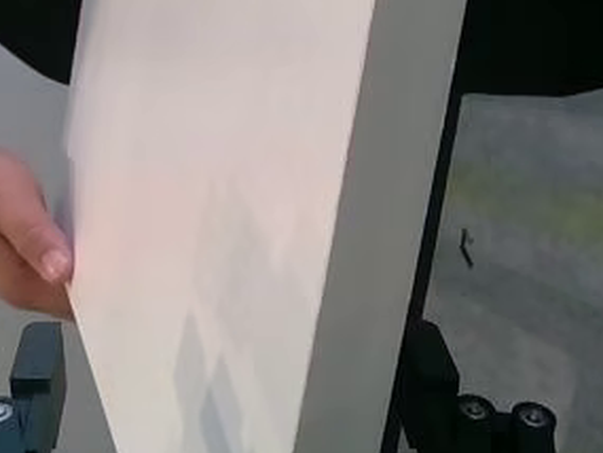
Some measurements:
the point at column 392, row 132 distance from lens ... 143 mm
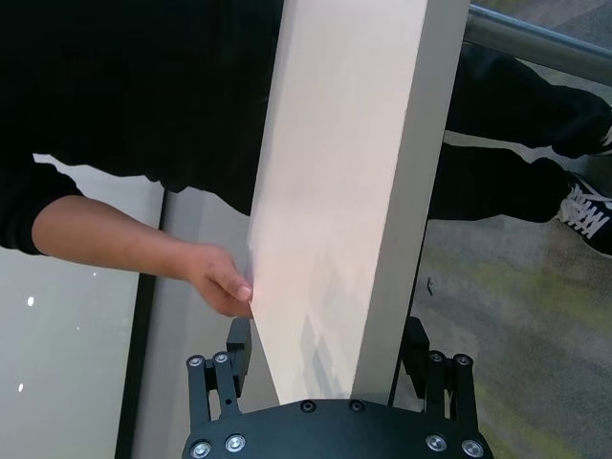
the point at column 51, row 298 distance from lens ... 1215 mm
